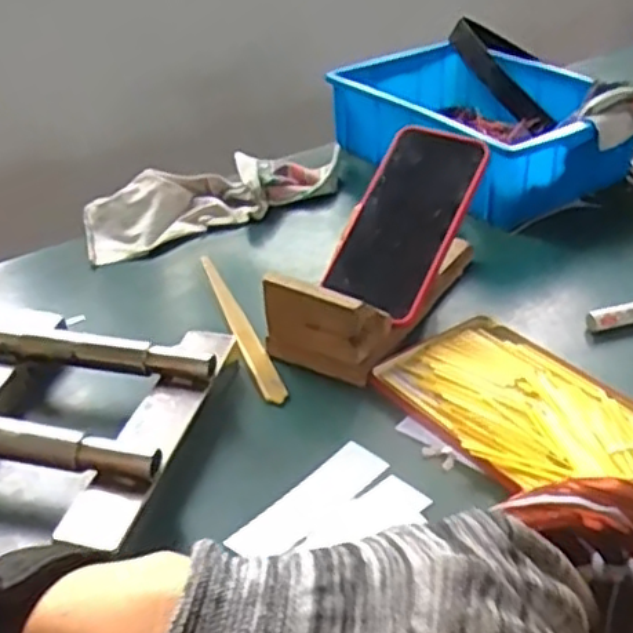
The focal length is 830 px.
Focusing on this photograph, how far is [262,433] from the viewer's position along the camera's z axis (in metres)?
0.551

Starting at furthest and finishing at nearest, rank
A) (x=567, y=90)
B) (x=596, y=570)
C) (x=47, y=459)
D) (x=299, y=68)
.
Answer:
1. (x=299, y=68)
2. (x=567, y=90)
3. (x=47, y=459)
4. (x=596, y=570)

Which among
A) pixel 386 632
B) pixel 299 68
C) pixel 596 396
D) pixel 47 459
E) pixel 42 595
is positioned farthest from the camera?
pixel 299 68

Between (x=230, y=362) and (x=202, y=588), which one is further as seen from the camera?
(x=230, y=362)

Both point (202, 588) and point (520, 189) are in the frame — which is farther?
point (520, 189)

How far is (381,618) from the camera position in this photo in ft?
0.712

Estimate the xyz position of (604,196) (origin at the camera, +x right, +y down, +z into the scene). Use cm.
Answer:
(28.4, -11.8, 81.3)

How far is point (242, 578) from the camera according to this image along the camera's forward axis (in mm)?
232

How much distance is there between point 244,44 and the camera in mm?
1302

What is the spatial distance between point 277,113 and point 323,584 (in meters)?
1.178

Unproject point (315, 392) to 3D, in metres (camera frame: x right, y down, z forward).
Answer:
(-0.001, 0.053, 0.577)

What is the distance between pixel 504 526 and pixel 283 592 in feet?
0.265

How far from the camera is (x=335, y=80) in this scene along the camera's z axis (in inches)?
34.00

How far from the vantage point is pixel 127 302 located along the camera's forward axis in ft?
2.265

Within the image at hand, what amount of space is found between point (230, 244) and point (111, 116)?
0.659 metres

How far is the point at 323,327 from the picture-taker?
57.0 centimetres

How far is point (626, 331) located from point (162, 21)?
0.938 meters

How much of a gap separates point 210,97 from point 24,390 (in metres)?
0.830

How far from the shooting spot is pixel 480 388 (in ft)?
1.850

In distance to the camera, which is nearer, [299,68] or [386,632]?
[386,632]

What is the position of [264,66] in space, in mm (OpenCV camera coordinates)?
(-84, -402, 1318)

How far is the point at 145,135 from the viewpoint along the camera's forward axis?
131.3 cm

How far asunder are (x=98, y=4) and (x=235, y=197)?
0.604m
